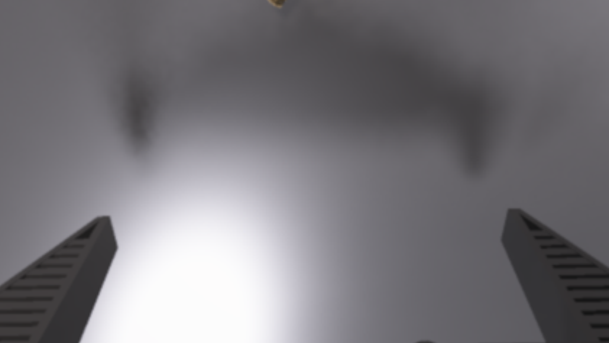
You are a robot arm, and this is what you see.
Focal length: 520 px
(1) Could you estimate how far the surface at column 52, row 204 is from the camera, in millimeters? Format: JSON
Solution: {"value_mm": 144}
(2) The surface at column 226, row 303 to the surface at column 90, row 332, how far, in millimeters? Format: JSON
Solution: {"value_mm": 46}
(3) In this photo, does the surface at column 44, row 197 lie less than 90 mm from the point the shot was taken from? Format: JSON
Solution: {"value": false}
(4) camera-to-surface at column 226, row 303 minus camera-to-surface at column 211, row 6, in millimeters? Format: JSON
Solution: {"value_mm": 49}
